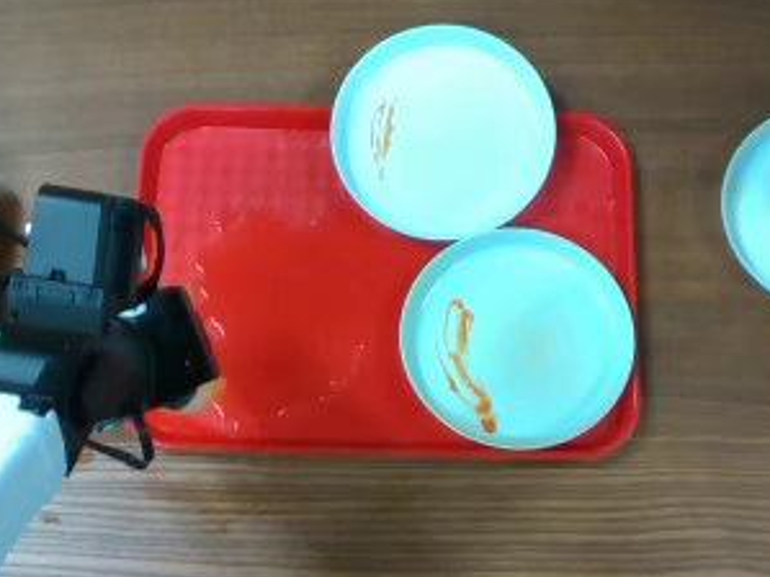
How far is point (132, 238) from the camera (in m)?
0.643
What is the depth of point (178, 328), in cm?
73.3
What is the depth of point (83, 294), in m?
0.613
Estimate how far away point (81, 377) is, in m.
0.567
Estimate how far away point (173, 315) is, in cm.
73.3
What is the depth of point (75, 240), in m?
0.611
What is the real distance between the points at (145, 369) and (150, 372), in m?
0.009
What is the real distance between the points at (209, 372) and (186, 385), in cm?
1.7
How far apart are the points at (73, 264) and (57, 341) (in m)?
0.063
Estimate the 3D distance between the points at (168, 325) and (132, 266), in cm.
9.1
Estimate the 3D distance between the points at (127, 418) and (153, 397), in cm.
2.8
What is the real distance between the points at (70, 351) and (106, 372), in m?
0.034
